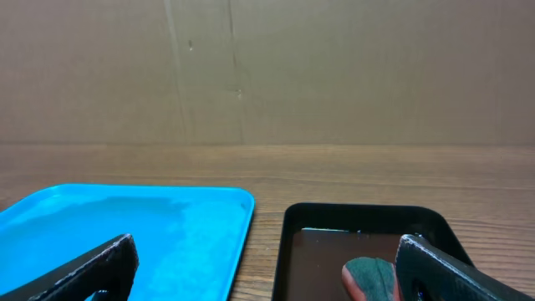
> Would a 0.3 m advance of the TCP along its approach vector fall short of the sponge @ 370,277? Return JSON.
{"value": false}
> Find the gripper displacement, left-right and up-down in the camera view, that aligns it with the sponge @ 370,277. Answer in m. Return JSON. Count right and up as positive.
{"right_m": 0.103, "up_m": -0.153}
